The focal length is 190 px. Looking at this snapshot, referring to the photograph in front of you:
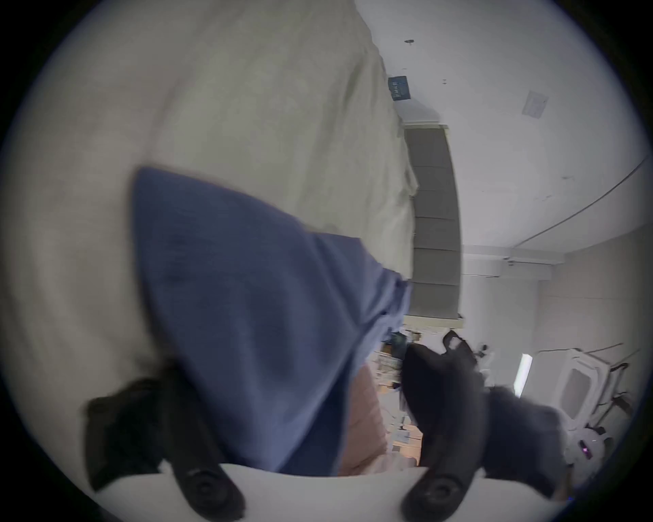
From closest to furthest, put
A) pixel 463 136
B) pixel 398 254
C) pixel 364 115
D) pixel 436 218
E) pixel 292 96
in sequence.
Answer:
pixel 292 96, pixel 364 115, pixel 398 254, pixel 436 218, pixel 463 136

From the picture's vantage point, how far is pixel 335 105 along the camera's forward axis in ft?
0.488

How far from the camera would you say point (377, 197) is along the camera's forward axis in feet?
1.109

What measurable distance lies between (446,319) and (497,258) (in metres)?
5.483

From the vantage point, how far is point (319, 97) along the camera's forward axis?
0.123m

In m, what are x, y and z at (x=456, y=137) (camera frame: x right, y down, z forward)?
(0.951, -0.910, 1.009)

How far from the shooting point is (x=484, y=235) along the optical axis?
9.832ft

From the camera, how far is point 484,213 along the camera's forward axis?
2110mm

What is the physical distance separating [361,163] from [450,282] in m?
0.796

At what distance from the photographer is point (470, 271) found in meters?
4.491

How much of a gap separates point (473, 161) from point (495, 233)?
2554mm

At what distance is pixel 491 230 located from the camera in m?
2.686

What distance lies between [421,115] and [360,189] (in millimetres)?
1217

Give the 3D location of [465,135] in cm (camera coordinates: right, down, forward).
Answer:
(99.7, -90.8, 94.7)

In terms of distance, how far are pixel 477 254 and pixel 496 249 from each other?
578mm

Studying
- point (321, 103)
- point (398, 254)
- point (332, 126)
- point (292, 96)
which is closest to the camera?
point (292, 96)

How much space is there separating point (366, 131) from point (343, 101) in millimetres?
102

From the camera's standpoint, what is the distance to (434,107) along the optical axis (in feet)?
2.648

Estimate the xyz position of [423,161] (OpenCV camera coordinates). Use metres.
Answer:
(0.541, -0.565, 0.902)

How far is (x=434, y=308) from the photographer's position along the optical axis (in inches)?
31.52

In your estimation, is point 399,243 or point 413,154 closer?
point 399,243

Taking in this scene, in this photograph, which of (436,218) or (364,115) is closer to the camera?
(364,115)

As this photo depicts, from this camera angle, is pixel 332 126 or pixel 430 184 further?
pixel 430 184
